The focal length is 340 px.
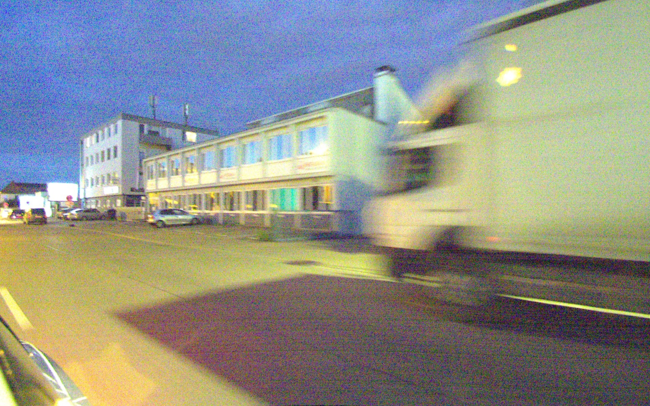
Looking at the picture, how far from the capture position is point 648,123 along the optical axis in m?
3.30

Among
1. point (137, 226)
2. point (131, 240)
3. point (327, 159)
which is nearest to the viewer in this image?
point (327, 159)

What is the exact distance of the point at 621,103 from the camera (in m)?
3.45

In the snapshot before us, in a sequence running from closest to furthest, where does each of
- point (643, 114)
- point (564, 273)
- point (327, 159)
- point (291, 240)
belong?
point (643, 114) → point (564, 273) → point (291, 240) → point (327, 159)

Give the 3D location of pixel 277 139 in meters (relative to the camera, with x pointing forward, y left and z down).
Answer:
(22.22, 2.80, -3.99)

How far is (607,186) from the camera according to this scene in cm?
349

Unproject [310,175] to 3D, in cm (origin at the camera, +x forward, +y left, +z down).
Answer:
(2001, 54, -153)

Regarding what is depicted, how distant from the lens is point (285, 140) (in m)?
24.4

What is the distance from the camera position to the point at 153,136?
161ft

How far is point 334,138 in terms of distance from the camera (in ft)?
62.3

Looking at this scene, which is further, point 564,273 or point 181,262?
point 181,262

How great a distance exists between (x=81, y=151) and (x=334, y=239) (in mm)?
56463

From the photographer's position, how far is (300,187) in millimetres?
21009

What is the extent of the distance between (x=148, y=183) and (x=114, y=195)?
1046 centimetres

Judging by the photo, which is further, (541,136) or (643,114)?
(541,136)

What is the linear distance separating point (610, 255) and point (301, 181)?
58.2ft

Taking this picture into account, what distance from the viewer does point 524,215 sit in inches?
236

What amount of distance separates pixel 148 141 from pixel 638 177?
1903 inches

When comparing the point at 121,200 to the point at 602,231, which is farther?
the point at 121,200

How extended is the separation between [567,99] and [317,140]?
19.4m

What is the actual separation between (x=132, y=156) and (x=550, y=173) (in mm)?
48211

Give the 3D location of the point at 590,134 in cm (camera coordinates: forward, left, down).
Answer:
(359, -287, -70)

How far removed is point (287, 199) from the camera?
2186cm
